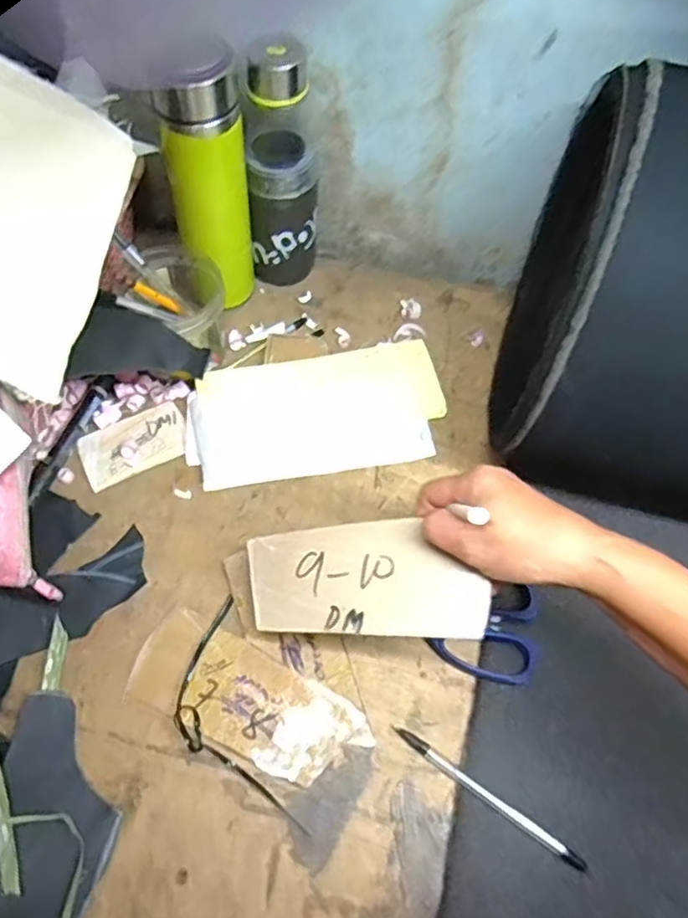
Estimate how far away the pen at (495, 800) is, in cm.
42.9
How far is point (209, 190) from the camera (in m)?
0.51
